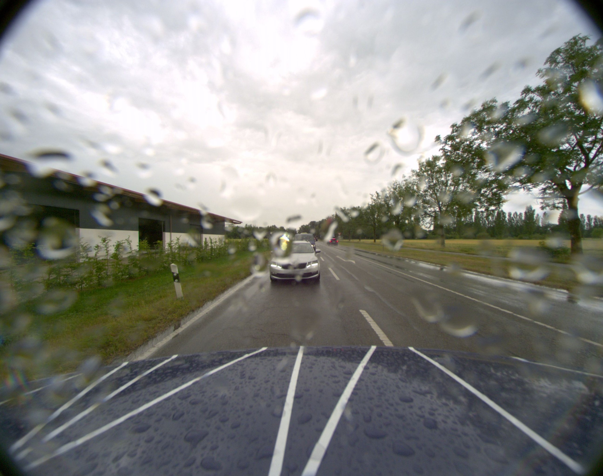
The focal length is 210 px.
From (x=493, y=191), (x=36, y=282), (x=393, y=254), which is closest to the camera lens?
(x=36, y=282)

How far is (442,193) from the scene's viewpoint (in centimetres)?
2542

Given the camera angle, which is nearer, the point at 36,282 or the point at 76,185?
the point at 36,282

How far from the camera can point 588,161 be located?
14561 mm

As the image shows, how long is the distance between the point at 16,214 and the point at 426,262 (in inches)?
2257

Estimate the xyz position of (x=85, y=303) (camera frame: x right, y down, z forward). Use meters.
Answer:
(-6.66, 1.94, 6.50)

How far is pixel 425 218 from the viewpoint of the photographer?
29.3 meters

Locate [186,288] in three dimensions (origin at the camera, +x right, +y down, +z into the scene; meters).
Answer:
(-4.36, 1.82, 7.97)

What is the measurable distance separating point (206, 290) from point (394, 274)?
724 cm

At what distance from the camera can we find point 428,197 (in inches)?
1179

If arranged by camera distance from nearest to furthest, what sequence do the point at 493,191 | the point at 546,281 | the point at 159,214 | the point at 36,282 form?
the point at 36,282, the point at 546,281, the point at 493,191, the point at 159,214

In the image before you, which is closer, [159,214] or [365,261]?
[365,261]

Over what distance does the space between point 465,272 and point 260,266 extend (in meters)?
10.3

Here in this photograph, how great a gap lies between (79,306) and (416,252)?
79.7ft

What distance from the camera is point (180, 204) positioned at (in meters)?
32.0

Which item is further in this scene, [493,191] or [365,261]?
[493,191]

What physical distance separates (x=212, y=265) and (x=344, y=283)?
11129 millimetres

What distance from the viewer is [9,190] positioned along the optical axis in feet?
56.1

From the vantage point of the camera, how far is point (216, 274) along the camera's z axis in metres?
11.3

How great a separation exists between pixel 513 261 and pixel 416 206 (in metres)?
19.1

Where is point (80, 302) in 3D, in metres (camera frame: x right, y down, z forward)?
(-6.78, 1.90, 6.46)

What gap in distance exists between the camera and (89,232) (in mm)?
23430

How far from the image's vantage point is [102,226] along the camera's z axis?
981 inches
